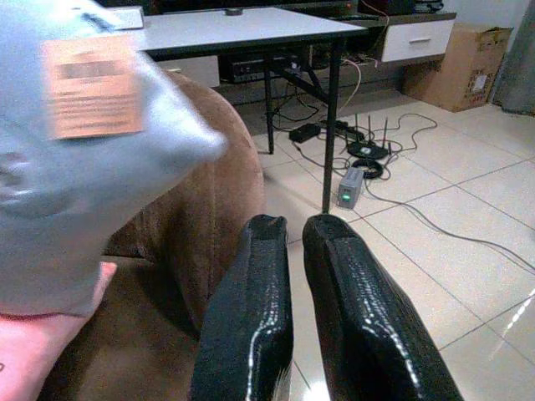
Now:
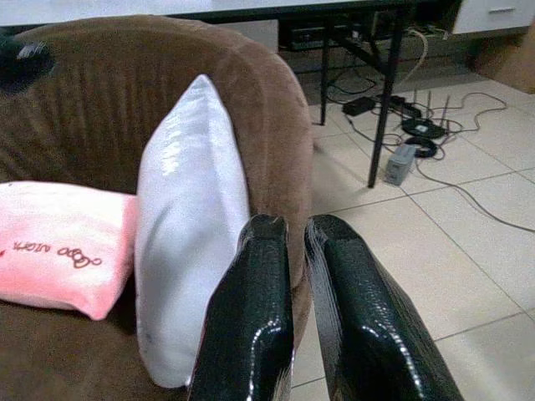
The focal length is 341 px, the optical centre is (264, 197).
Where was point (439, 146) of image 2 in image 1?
[384, 166]
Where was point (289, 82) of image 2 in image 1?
[233, 120]
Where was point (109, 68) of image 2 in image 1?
hidden
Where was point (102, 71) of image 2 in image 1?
hidden
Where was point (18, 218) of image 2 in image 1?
out of view
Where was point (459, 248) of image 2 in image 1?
[416, 266]
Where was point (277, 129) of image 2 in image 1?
[224, 172]
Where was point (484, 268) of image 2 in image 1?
[442, 283]
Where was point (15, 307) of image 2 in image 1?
out of view
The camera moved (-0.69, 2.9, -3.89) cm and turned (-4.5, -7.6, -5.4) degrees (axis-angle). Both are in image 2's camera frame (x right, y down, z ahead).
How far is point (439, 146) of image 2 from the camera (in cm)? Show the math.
Match in image 1: (384, 166)
Lens distortion: small
Without the rotation = (384, 166) rotated by (4.5, 7.6, 5.4) degrees = (443, 151)
Disparity in y = 151 - 146 = 5 px, too small to triangulate
Estimated depth ≈ 155.8 cm
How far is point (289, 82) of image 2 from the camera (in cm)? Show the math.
Match in image 1: (233, 120)
Lens distortion: small
Without the rotation = (233, 120) rotated by (4.5, 7.6, 5.4) degrees = (287, 91)
Disparity in y = 91 - 82 = 9 px, too small to triangulate
Estimated depth ≈ 59.2 cm
